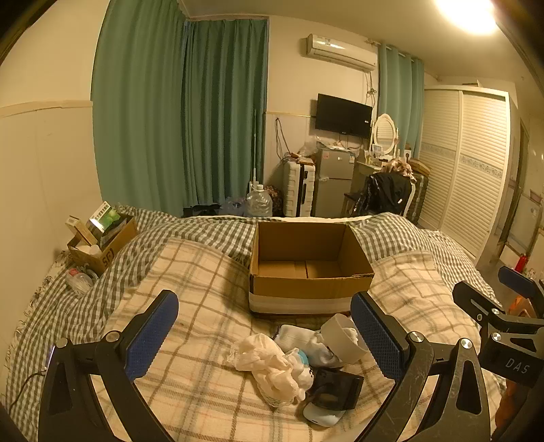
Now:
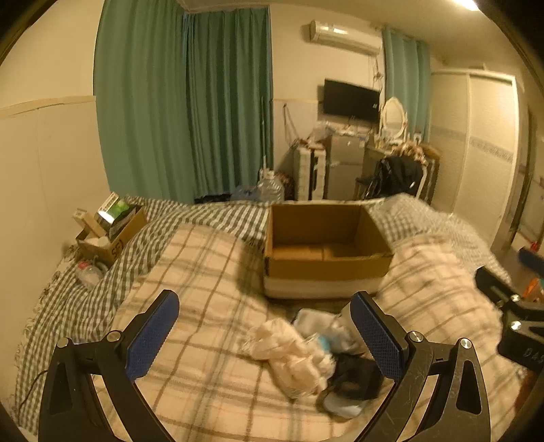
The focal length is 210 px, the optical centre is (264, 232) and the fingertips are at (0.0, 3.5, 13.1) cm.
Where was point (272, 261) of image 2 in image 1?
[257, 278]
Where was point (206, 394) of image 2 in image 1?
[193, 401]
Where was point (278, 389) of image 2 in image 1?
[260, 398]
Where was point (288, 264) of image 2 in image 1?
[272, 281]
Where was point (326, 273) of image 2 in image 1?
[308, 290]
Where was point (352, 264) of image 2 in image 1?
[333, 282]
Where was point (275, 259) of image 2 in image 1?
[260, 277]
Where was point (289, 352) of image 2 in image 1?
[271, 365]
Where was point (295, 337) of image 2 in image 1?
[276, 351]
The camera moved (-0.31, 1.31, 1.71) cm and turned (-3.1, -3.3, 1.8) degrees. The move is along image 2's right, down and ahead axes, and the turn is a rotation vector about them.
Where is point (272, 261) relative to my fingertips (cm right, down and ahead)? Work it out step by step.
In image 1: (257, 278)
Lens distortion: small
Without the rotation = (257, 278) rotated by (3.1, 3.3, -1.8) degrees = (270, 266)
Shift in y = 266 − 261 = 5 px, too small to triangulate
Estimated depth ≈ 31.2 cm
Right of the camera = (x − centre x) × depth ÷ focal length = (272 − 264) × 31.2 ÷ 210 = 1.2 cm
Down from the camera = (y − centre y) × depth ÷ focal length = (261 − 232) × 31.2 ÷ 210 = 4.3 cm
From the fingertips = (right, down, depth) − fingertips = (1.2, 4.3, 31.2) − (0.0, 3.5, 13.1) = (1.2, 0.8, 18.1) cm
If I closed now, would that point be between the fingertips? no
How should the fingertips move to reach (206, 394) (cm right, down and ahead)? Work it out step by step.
In image 1: (193, 401)
Lens distortion: too large to triangulate
Estimated depth ≈ 15.9 cm
Right of the camera ≈ -5.9 cm
Down from the camera ≈ 16.4 cm
From the fingertips = (right, down, depth) − fingertips = (-5.9, 16.4, 15.9) − (0.0, 3.5, 13.1) = (-5.9, 12.9, 2.8) cm
If I closed now, would that point be between the fingertips? no
